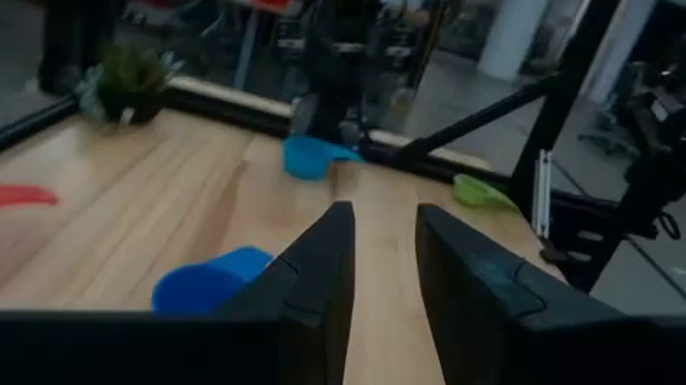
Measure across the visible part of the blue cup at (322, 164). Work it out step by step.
Physical size ≈ 6.1 cm
Opposite edges: (322, 140), (322, 178)
Size in pixels = 178 - 140 = 38 px
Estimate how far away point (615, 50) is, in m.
5.217
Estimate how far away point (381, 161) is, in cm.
81.9
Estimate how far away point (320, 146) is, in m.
0.713
